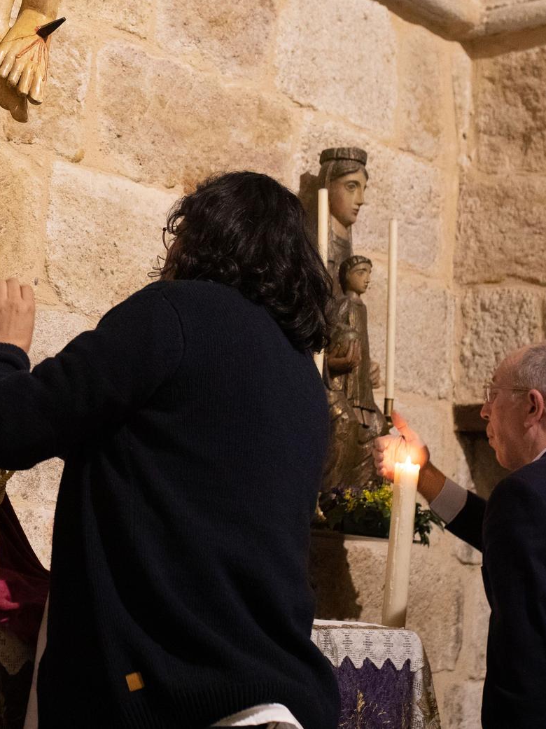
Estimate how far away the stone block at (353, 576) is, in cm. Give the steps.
Endpoints: (347, 534), (347, 620)
Physical size ≈ 23.9 cm
Size in the image = 620 − 534 = 86 px
Focal length ≈ 1420 px
Depth = focal length × physical size / size in the image = 1420 × 23.9 / 86 = 394.6 cm
